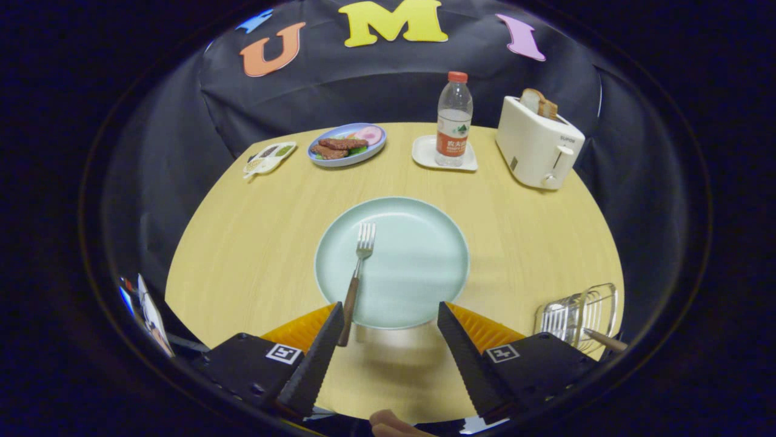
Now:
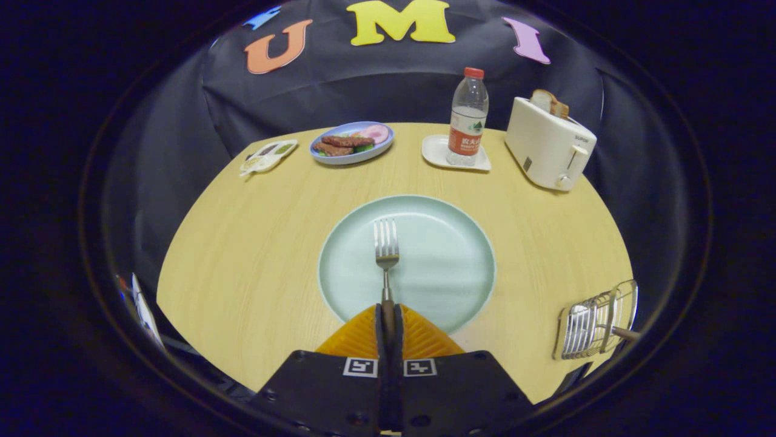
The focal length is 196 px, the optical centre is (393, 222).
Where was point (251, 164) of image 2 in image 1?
[254, 166]
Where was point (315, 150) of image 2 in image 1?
[312, 153]
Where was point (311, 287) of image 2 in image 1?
[309, 278]
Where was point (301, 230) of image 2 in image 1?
[301, 229]
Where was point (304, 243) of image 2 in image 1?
[303, 240]
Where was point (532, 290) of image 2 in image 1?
[508, 285]
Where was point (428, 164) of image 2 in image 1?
[417, 165]
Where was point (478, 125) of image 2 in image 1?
[462, 128]
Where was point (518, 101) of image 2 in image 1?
[508, 100]
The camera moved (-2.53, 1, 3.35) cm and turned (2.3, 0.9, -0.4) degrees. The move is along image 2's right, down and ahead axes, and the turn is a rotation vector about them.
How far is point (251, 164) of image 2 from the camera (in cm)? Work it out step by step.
Match in image 1: (254, 166)
Lens distortion: too large to triangulate
Estimated depth ≈ 41.9 cm
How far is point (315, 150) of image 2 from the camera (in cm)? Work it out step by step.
Match in image 1: (312, 153)
Lens distortion: too large to triangulate
Estimated depth ≈ 41.3 cm
